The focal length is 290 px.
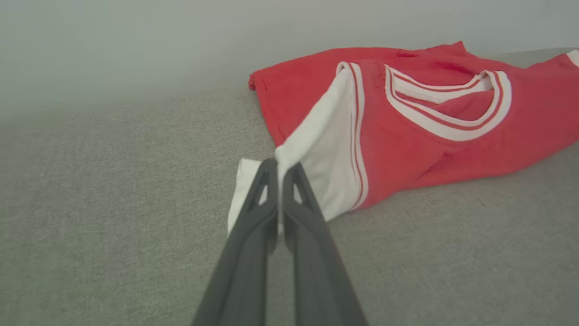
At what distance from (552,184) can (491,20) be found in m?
0.478

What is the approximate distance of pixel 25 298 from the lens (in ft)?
0.528

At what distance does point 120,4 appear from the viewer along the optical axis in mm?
368

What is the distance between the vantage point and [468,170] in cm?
23.6

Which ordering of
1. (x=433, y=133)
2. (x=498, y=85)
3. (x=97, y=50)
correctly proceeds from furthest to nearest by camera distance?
(x=97, y=50), (x=498, y=85), (x=433, y=133)

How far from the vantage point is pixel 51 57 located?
0.395 meters

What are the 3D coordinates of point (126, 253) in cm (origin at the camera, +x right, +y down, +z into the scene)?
(-10.3, 5.7, 18.2)

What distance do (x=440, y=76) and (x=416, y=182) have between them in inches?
6.59

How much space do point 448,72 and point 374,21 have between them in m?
0.216

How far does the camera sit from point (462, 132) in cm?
24.0

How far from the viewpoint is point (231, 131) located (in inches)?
10.41

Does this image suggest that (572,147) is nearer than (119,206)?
No

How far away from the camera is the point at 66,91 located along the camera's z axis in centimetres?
44.0

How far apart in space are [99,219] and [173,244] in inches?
2.26

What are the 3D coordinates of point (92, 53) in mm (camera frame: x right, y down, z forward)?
(-293, -162, 407)

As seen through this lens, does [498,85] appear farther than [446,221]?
Yes

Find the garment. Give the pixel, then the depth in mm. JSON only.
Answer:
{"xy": [444, 121], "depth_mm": 241}

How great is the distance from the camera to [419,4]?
487mm
